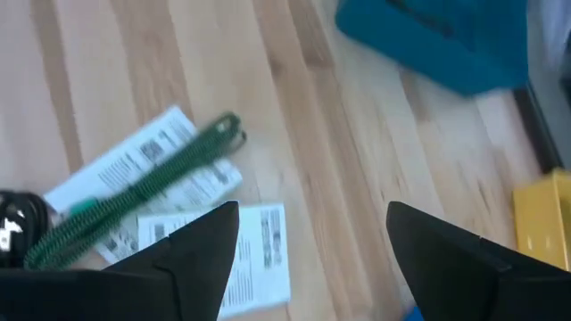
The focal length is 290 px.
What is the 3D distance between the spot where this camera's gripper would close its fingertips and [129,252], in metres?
0.167

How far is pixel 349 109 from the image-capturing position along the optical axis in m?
0.330

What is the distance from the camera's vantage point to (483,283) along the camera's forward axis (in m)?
0.062

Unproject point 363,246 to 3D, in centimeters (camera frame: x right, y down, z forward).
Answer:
(7.9, 8.7, 29.9)

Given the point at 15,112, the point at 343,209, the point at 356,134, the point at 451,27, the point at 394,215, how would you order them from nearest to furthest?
the point at 394,215
the point at 15,112
the point at 343,209
the point at 356,134
the point at 451,27

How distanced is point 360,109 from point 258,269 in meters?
0.211

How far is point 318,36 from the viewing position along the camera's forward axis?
0.337m

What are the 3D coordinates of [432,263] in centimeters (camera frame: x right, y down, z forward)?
(4.0, 2.8, 7.9)

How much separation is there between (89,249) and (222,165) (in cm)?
11.5

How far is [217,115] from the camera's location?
0.271 metres

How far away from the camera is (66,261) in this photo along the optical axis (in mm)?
186

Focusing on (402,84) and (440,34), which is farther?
(402,84)

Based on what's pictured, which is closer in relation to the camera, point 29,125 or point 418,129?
point 29,125

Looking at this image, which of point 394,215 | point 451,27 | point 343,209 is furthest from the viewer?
point 451,27

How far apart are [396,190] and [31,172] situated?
33.6 centimetres

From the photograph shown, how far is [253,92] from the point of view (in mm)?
291

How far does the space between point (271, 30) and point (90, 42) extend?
0.561 ft

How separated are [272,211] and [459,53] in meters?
0.282

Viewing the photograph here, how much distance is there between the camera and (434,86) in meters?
0.391

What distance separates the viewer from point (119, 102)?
24.2 cm

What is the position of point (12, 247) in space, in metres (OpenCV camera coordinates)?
(-0.176, 0.055, 0.184)

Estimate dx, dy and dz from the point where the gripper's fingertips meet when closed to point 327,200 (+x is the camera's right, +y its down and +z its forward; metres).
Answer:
(0.031, 0.020, 0.186)

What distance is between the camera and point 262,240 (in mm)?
239

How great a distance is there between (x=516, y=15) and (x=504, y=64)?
0.248 feet

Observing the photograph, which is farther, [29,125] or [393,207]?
[29,125]

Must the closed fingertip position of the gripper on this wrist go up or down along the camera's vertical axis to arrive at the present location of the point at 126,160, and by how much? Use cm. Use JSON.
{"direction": "up", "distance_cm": 2.0}

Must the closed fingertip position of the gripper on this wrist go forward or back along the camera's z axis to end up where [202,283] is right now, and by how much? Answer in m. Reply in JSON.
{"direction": "back", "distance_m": 0.036}
